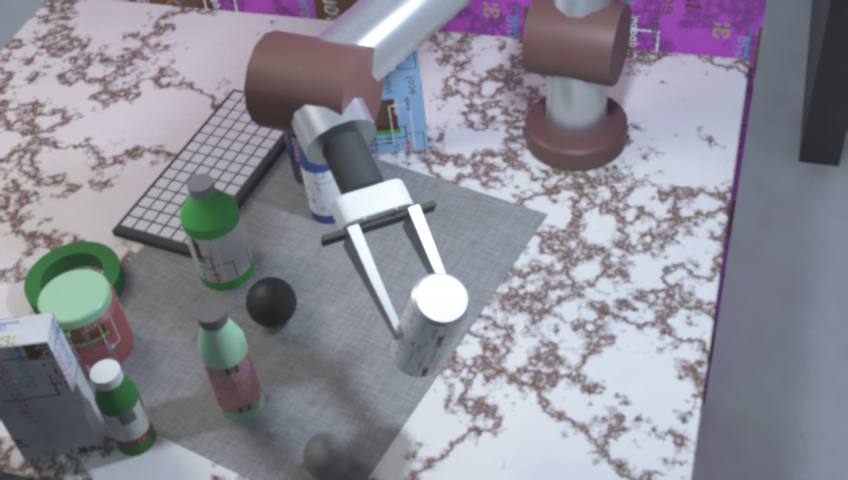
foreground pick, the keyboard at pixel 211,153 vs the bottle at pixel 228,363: The bottle.
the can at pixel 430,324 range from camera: 0.99 m.
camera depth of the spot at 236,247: 1.31 m.
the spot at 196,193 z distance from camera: 1.26 m.
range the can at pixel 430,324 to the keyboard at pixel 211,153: 0.62 m.
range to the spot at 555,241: 1.36 m.
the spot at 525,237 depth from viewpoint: 1.36 m.
